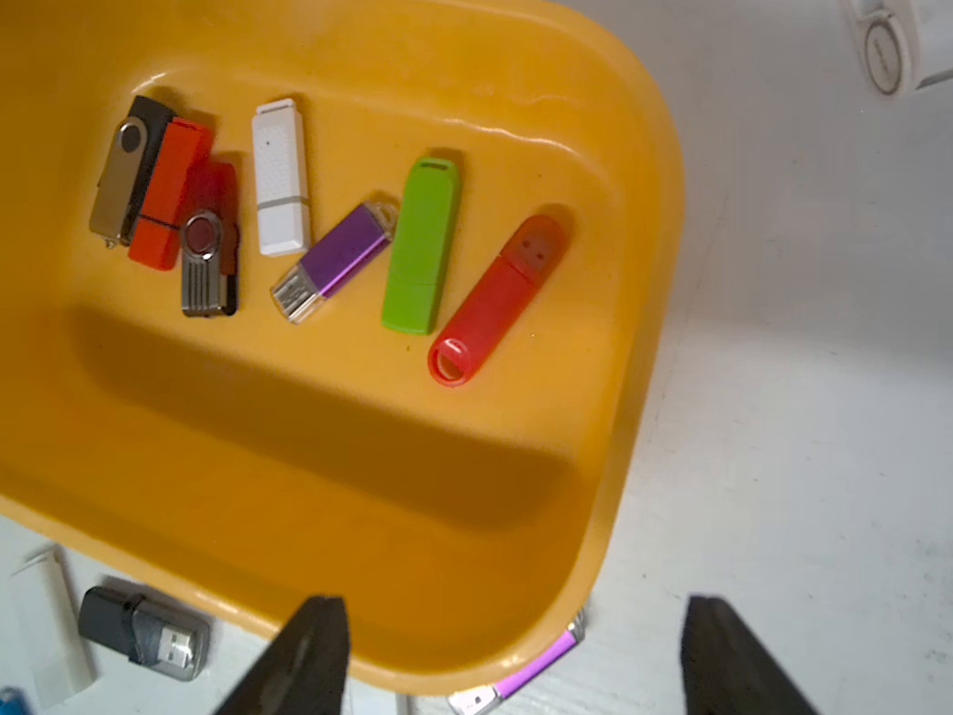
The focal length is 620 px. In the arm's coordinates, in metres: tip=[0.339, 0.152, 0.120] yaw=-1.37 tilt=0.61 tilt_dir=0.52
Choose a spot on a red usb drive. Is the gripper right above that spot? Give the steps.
Red usb drive: at (512, 280)
Going straight down, the gripper lands at: (569, 487)
Error right in the picture ~ -0.018 m
Error up in the picture ~ 0.063 m
Picture right, in the arm's axes = (cos(yaw), sin(yaw)) = (cos(-1.37), sin(-1.37)) = (0.199, -0.980)
Picture up, in the arm's axes = (-sin(yaw), cos(yaw)) = (0.980, 0.199)
Move = error right * picture right + error up * picture up = -0.018 * (0.199, -0.980) + 0.063 * (0.980, 0.199) = (0.058, 0.030) m
Target = tip + move = (0.339, 0.152) + (0.058, 0.030) = (0.397, 0.182) m
Distance to move = sqrt(0.058**2 + 0.030**2) = 0.065 m
Lined up (within 0.02 m)? 0.065 >= 0.02, so no
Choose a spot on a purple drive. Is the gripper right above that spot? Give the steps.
Purple drive: at (360, 234)
Going straight down, the gripper lands at: (569, 487)
Error right in the picture ~ -0.074 m
Error up in the picture ~ 0.078 m
Picture right, in the arm's axes = (cos(yaw), sin(yaw)) = (cos(-1.37), sin(-1.37)) = (0.199, -0.980)
Picture up, in the arm's axes = (-sin(yaw), cos(yaw)) = (0.980, 0.199)
Move = error right * picture right + error up * picture up = -0.074 * (0.199, -0.980) + 0.078 * (0.980, 0.199) = (0.062, 0.088) m
Target = tip + move = (0.339, 0.152) + (0.062, 0.088) = (0.401, 0.240) m
Distance to move = sqrt(0.062**2 + 0.088**2) = 0.108 m
Lined up (within 0.02 m)? 0.108 >= 0.02, so no
